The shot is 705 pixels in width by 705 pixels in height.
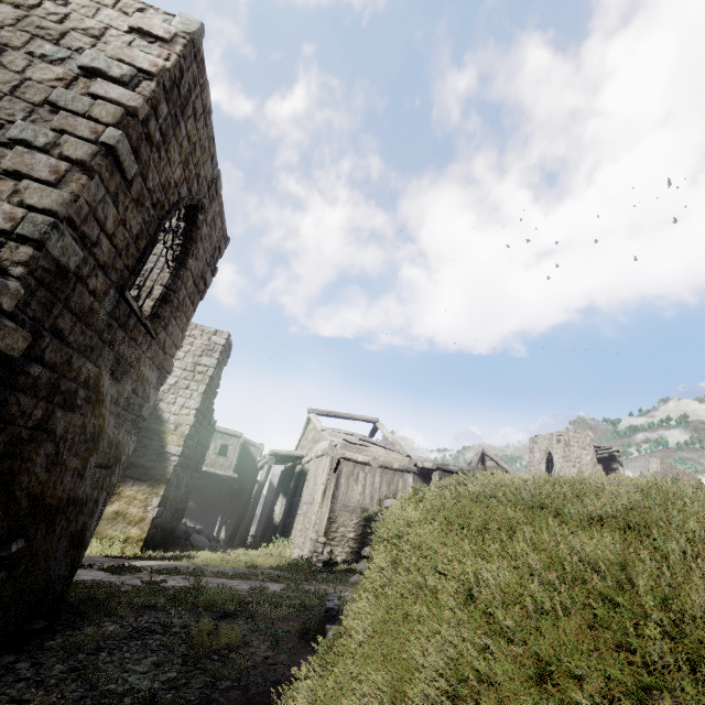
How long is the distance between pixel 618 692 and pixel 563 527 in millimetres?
1409

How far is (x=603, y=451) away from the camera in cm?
3188

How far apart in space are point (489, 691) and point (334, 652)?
2556 millimetres

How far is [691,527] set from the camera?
91.2 inches

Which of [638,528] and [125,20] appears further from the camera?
[125,20]

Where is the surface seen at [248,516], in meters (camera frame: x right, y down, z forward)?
(-5.89, 9.26, 19.95)

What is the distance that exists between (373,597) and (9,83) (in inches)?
333

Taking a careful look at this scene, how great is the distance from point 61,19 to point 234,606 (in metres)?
12.0

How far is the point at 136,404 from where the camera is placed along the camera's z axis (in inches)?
328

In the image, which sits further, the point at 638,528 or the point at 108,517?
the point at 108,517

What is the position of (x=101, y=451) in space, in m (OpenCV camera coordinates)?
(-5.21, 2.05, 7.33)

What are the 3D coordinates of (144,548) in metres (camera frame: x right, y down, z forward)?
(-8.38, 7.89, 14.23)

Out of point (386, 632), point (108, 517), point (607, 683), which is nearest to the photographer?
point (607, 683)

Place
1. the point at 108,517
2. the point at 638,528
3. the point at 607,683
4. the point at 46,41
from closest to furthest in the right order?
the point at 607,683 → the point at 638,528 → the point at 46,41 → the point at 108,517

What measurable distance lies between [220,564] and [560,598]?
1366cm

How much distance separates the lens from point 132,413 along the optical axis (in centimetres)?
828

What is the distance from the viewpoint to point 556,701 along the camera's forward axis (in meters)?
1.70

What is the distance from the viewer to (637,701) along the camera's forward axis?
5.16 ft

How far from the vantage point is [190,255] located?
8.78 m

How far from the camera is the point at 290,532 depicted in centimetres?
1923

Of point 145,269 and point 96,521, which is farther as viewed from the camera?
point 145,269

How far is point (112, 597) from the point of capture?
28.5ft

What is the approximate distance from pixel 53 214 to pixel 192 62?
4.08 m
